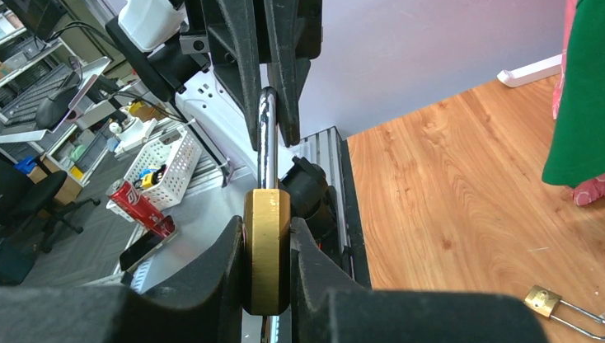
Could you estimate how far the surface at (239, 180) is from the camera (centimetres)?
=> Approx. 86.8 centimetres
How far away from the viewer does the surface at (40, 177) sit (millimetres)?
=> Approx. 3436 millimetres
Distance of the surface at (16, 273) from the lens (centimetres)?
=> Approx. 294.7 centimetres
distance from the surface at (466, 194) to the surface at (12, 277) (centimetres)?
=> Approx. 374.6 centimetres
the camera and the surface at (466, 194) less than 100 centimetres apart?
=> Yes
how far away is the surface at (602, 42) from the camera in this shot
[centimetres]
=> Approx. 29.7 centimetres
